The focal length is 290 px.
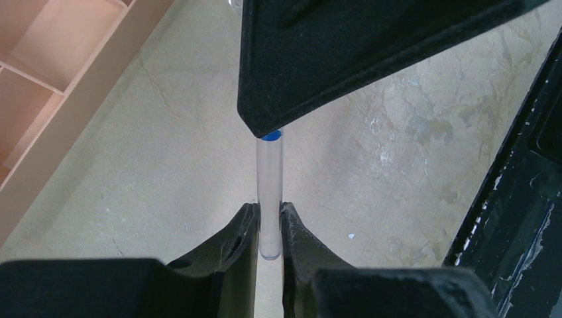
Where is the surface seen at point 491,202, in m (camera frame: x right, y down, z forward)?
(0.208, 0.041, 0.284)

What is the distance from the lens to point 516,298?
28.2 centimetres

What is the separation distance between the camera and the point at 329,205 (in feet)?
0.880

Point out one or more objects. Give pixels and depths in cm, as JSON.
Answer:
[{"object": "thin blue-capped tube", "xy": [270, 185], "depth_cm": 13.1}]

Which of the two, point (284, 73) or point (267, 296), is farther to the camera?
point (267, 296)

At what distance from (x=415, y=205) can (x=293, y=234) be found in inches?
8.67

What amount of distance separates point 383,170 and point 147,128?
0.723 feet

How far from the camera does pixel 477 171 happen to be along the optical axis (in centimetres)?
28.4

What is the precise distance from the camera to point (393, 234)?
0.903 ft

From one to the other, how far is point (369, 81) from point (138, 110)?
0.773 feet

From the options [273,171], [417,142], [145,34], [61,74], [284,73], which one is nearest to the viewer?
[284,73]

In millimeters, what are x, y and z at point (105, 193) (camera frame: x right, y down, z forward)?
(-157, 27, 247)

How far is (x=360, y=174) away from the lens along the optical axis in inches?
10.67

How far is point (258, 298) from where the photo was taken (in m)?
0.262

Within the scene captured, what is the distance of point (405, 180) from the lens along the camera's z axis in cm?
27.6

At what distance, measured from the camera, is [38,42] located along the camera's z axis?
0.709ft

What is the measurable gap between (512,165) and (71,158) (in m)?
0.417
